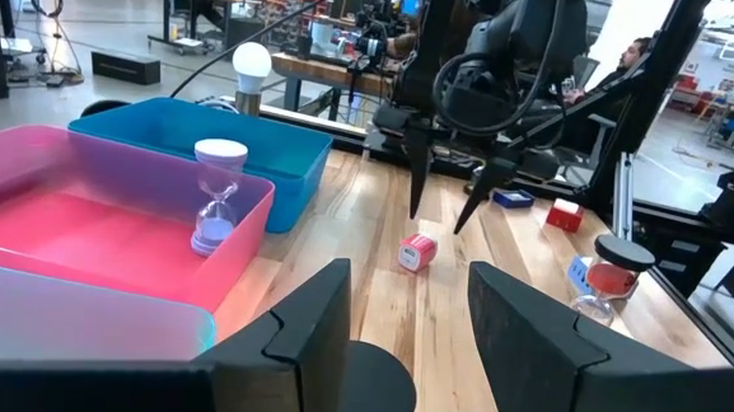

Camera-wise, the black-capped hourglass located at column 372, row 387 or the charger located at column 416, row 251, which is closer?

The black-capped hourglass, it seems.

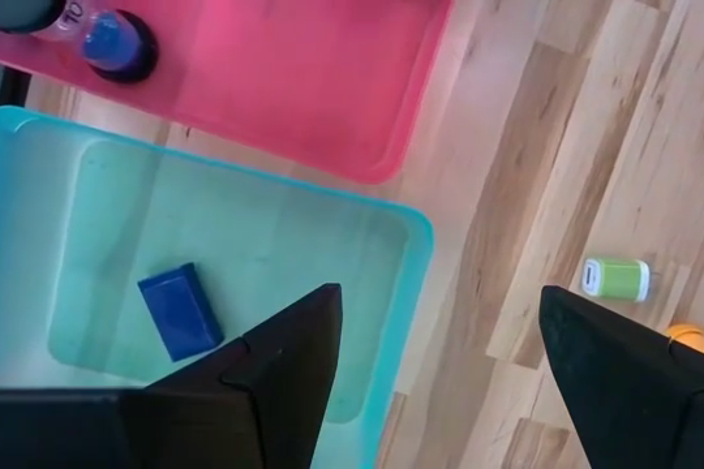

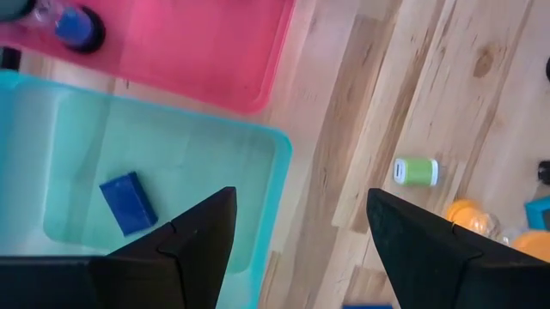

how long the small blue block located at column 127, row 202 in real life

6.1 centimeters or so.

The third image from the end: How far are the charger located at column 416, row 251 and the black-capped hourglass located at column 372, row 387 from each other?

Somewhere around 25.3 centimeters.

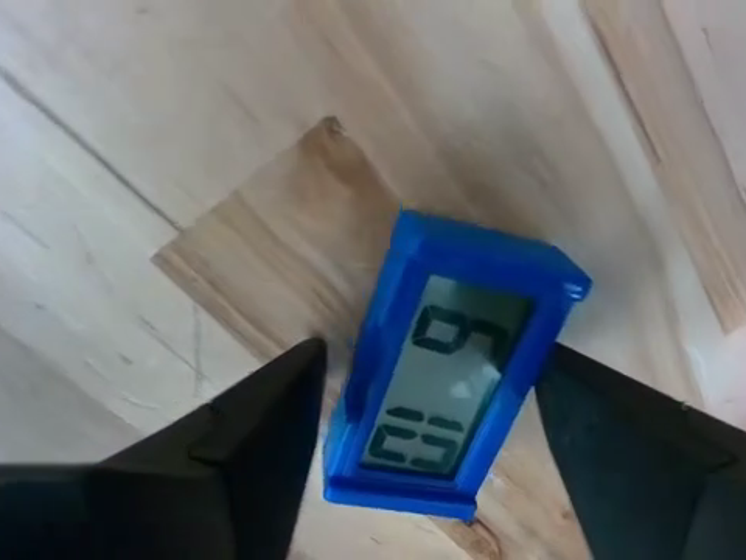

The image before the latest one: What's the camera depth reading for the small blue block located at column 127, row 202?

Looks like 28.9 centimeters.

